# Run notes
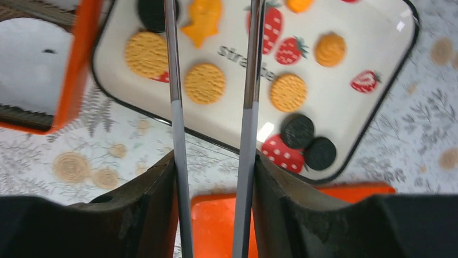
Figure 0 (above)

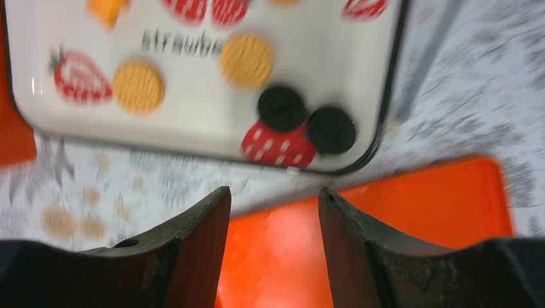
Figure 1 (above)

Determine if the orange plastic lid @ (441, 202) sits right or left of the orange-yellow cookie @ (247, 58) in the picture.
right
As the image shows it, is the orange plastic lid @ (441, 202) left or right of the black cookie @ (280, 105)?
right
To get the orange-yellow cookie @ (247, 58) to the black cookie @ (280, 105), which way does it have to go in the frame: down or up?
down
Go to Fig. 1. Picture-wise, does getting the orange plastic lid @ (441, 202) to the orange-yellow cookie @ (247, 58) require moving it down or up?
up
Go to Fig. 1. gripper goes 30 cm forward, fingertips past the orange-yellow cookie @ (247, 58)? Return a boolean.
True
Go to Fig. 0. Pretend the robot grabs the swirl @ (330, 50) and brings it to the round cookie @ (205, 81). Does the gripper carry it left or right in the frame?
left
